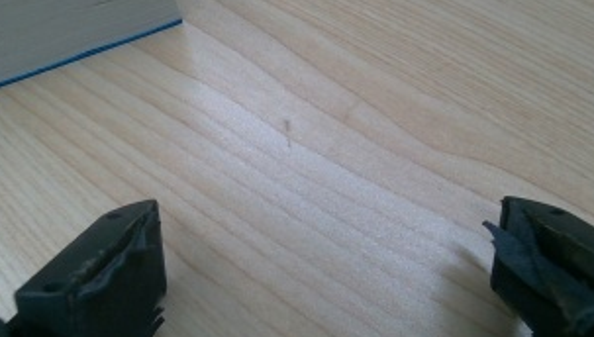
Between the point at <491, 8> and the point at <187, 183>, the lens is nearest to the point at <187, 183>.
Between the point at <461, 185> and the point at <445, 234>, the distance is 1.6 centimeters.
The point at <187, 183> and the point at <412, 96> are 7.2 centimeters apart.
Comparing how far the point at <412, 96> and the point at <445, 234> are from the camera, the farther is the point at <412, 96>.
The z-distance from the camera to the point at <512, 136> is 12.5 centimeters.
